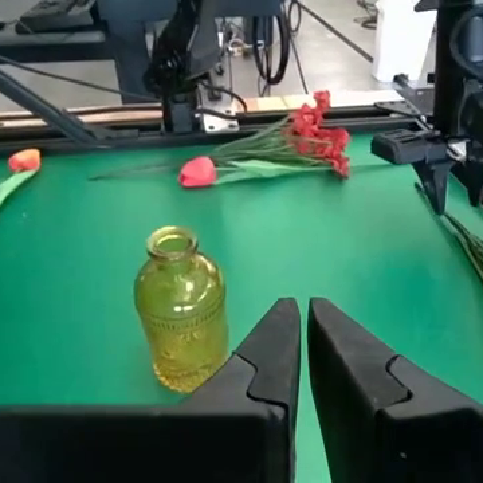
What lateral correction lines the TCP up with the stem in centimeters?
Answer: 21.6 centimeters to the right.
Which side would I find the yellow vase on relative to my fingers, left or right?
Answer: Left.
The stem is how far from the camera in centimeters?
Answer: 48.6 centimeters.
Advance the TCP 8.7 centimeters along its approach direction: would it remain short of the yellow vase? Return a boolean.
Answer: True
